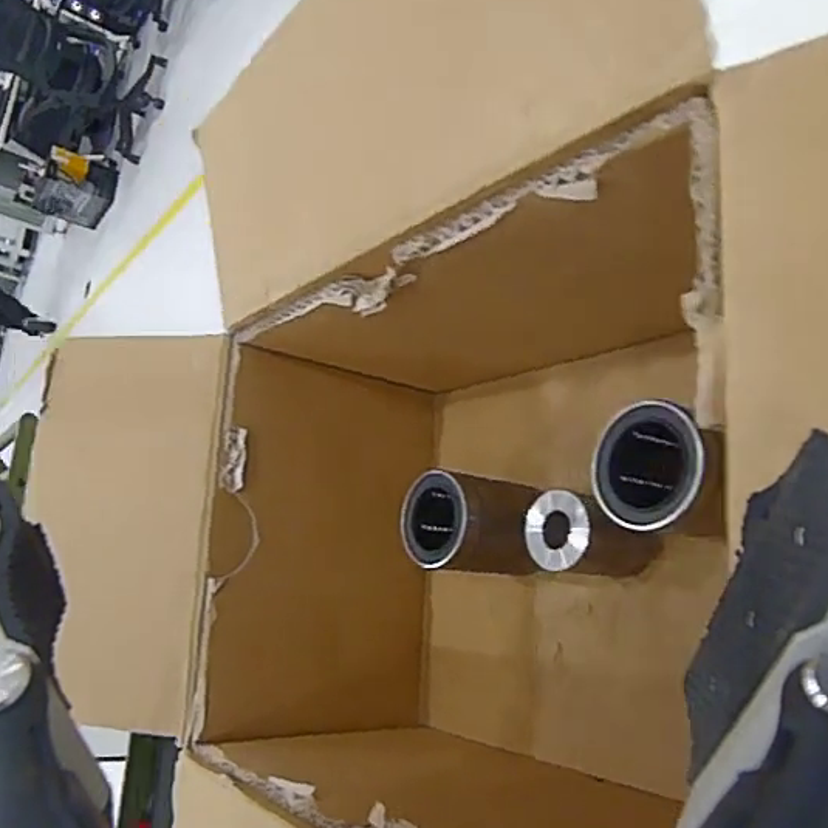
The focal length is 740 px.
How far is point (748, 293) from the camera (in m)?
0.17
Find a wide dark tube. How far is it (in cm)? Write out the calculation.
Position in the image: (660, 469)
Edges: (657, 401), (657, 531)
Size in pixels = 531 - 401 = 130 px
Physical size ≈ 5.0 cm
Depth = focal length × physical size / size in pixels = 740 × 5.0 / 130 = 28.5 cm
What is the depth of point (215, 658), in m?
0.40
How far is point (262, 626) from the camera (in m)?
0.41
